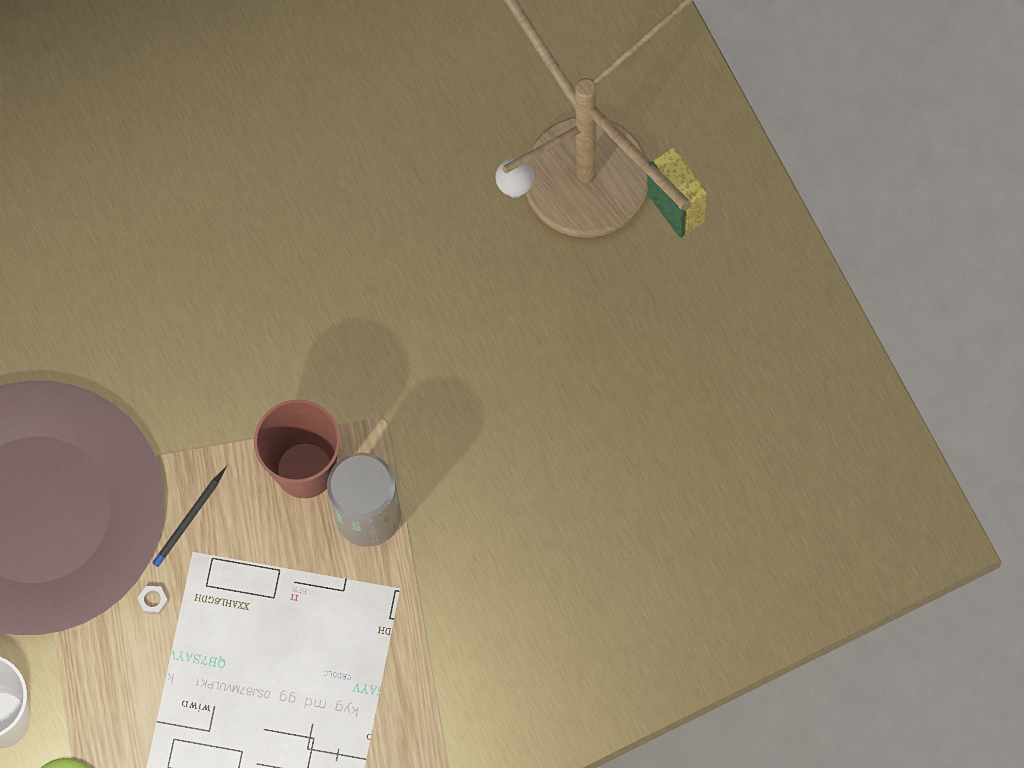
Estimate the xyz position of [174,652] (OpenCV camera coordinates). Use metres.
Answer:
(-0.333, 0.265, 3.811)

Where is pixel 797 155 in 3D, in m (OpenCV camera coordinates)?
(0.346, -0.277, 4.688)

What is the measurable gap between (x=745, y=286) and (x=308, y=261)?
44.4 cm

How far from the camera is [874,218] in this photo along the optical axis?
15.300ft

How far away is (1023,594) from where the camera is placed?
4.53 meters

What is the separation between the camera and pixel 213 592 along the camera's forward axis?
382.7 cm

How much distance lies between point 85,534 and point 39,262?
29.2 centimetres

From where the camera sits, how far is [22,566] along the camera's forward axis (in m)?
3.83

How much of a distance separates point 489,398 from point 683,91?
38.2 cm

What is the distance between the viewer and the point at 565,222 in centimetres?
391.4

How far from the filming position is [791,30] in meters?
4.73

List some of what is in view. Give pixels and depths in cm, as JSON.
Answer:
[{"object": "bulb", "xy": [515, 179], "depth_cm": 376.0}, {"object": "pen", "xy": [187, 520], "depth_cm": 384.0}]

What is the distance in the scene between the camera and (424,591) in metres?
3.83

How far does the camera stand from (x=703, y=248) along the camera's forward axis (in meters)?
3.92

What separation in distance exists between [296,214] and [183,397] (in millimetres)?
223
